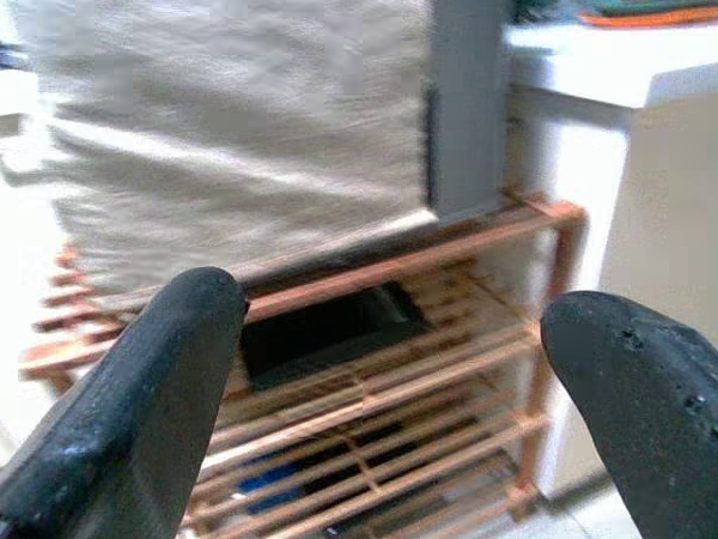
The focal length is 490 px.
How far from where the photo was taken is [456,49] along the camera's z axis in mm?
418

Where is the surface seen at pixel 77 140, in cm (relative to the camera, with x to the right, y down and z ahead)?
(-20.7, -9.5, 35.8)

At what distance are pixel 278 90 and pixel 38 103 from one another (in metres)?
0.170

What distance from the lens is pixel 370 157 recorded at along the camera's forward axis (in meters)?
0.430

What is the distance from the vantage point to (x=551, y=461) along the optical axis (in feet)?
2.578

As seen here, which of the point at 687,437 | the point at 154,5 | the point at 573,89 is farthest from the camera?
the point at 573,89

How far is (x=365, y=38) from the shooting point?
384 millimetres

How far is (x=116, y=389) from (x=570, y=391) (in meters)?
0.080

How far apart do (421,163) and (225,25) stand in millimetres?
202

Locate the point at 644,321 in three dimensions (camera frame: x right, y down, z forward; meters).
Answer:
(0.044, 0.008, 0.074)

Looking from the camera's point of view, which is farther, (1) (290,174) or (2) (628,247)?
(2) (628,247)

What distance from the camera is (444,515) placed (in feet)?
2.715

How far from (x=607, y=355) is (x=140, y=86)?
0.366 meters

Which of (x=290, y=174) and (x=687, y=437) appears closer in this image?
(x=687, y=437)

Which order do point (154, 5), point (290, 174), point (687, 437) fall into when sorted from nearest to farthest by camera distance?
point (687, 437) < point (154, 5) < point (290, 174)

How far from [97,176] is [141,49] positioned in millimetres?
100

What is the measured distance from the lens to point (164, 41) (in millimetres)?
342

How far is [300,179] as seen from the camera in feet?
1.369

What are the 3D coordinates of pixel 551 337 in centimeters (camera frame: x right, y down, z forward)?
(4.0, 1.4, 10.0)

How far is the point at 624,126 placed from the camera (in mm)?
504

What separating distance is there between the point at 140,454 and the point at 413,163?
1.361ft

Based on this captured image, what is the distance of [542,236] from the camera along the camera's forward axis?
631mm

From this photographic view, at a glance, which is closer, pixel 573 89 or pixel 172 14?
pixel 172 14
